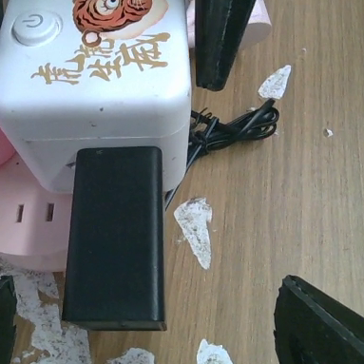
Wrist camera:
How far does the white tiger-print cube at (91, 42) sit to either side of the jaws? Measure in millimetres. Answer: 14 millimeters left
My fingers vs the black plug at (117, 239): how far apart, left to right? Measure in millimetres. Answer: 7 millimeters left
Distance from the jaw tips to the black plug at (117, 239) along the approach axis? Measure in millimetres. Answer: Roughly 8 millimeters
